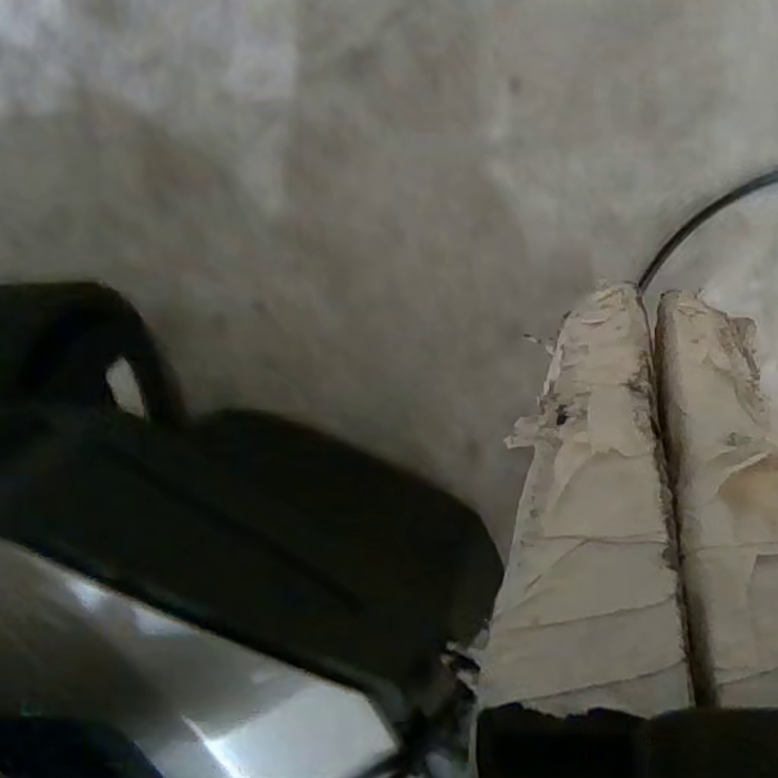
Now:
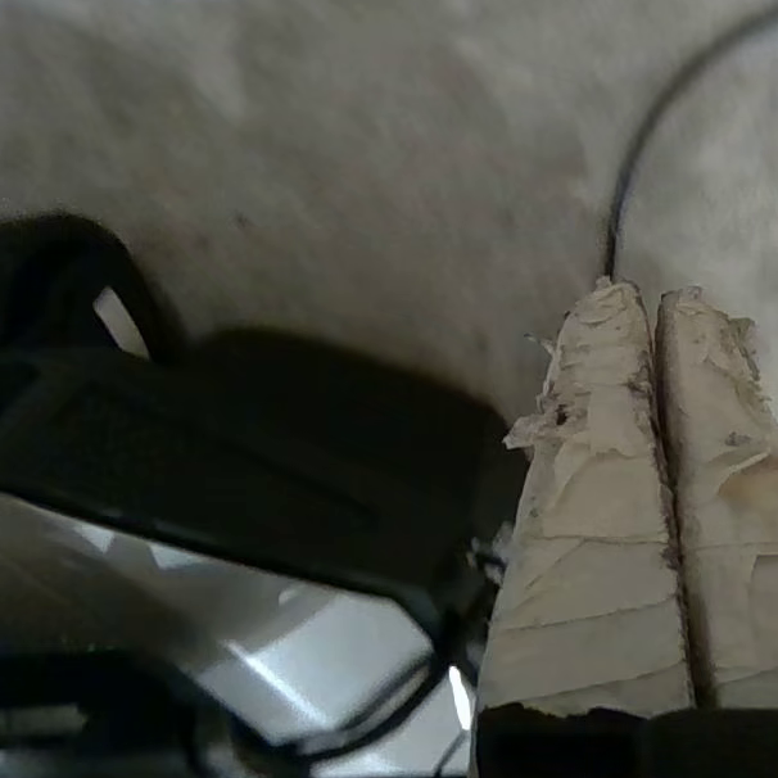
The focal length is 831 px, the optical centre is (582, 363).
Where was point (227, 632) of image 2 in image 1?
[194, 710]
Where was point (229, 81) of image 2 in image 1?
[272, 179]
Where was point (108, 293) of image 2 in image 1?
[121, 362]
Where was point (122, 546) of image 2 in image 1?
[109, 607]
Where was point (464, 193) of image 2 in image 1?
[477, 304]
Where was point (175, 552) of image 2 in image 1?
[159, 619]
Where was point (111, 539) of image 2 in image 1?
[99, 599]
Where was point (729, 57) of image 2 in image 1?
[738, 207]
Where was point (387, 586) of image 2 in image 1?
[361, 677]
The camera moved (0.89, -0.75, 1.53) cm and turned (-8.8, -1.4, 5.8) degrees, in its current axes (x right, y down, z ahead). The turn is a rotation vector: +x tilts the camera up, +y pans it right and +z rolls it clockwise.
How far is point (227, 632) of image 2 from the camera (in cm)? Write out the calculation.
In image 1: (194, 710)
Lens distortion: small
Corrected for the turn = (194, 710) rotated by (8.8, 1.4, -5.8) degrees = (266, 599)
Shift in x = 266 - 227 = 39 px
Pixels from centre = 266 - 582 = -316 px
Depth = (focal length * move right - pixels from centre * move ahead) / shift = (831 * 0.89 - (-316) * 1.53) / 39 = (739.59 - (-483.48)) / 39 = 1223.07 / 39 = 31.4 cm
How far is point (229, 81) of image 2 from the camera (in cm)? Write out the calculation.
In image 1: (272, 179)
Lens distortion: small
Corrected for the turn = (272, 179) rotated by (8.8, 1.4, -5.8) degrees = (258, 75)
Shift in x = 258 - 229 = 29 px
Pixels from centre = 258 - 582 = -324 px
Depth = (focal length * move right - pixels from centre * move ahead) / shift = (831 * 0.89 - (-324) * 1.53) / 29 = (739.59 - (-495.72)) / 29 = 1235.31 / 29 = 42.6 cm
